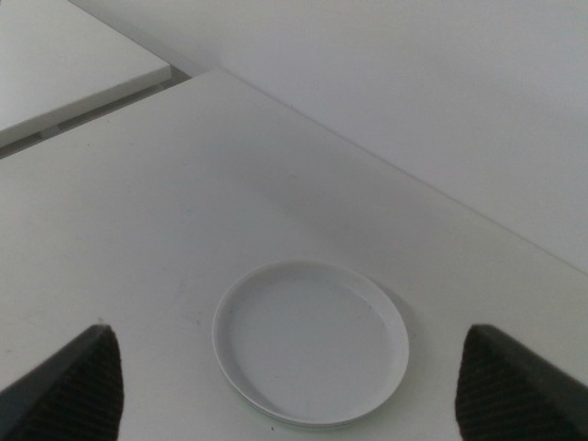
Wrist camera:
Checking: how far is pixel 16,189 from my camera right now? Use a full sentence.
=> The distance from the camera to pixel 16,189 is 66.6 cm.
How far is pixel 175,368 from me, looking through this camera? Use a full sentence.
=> The image puts pixel 175,368 at a depth of 50.9 cm.
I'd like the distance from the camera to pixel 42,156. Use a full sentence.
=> Relative to the camera, pixel 42,156 sits at a depth of 71.6 cm.
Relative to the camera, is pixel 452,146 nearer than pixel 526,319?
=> No
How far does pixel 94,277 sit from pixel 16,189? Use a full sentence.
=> Pixel 16,189 and pixel 94,277 sit about 18.7 cm from each other.
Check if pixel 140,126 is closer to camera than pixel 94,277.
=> No
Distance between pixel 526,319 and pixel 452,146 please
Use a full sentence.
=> A straight line from pixel 526,319 to pixel 452,146 would be 21.9 cm long.
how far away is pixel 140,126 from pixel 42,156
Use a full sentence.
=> The Euclidean distance from pixel 42,156 to pixel 140,126 measures 14.1 cm.
